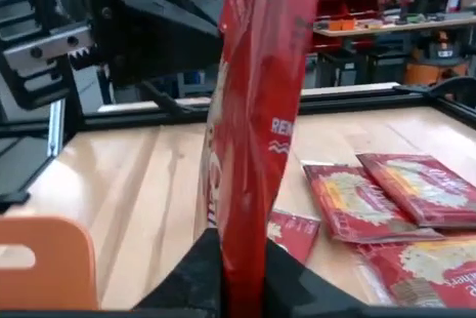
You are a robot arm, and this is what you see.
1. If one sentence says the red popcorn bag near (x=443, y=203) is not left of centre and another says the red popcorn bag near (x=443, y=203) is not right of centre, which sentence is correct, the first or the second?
the first
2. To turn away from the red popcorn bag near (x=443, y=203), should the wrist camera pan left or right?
left
